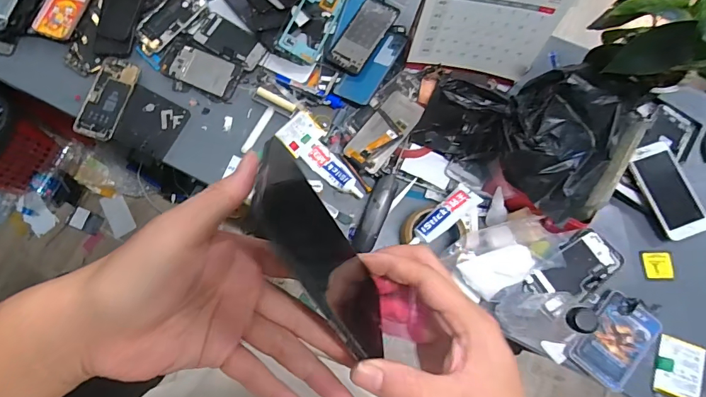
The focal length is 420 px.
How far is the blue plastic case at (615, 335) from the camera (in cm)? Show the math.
Edges: (640, 300), (589, 375)
Real size parallel to the image plane ≈ 14.0 cm
Size in the image = √((640 - 589)² + (375 - 300)²) = 91 px
Depth = focal length · real size / size in the image = 420 · 14.0 / 91 = 64.6 cm
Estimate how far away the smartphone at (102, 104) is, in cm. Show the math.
Edges: (125, 60), (89, 137)
Real size parallel to the image plane ≈ 16.0 cm
Size in the image = √((125 - 89)² + (137 - 60)²) = 85 px
Depth = focal length · real size / size in the image = 420 · 16.0 / 85 = 79.1 cm
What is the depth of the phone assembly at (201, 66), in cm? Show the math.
Edges: (164, 54), (237, 85)
Real size parallel to the image plane ≈ 15.3 cm
Size in the image = √((237 - 164)² + (85 - 54)²) = 79 px
Depth = focal length · real size / size in the image = 420 · 15.3 / 79 = 81.3 cm
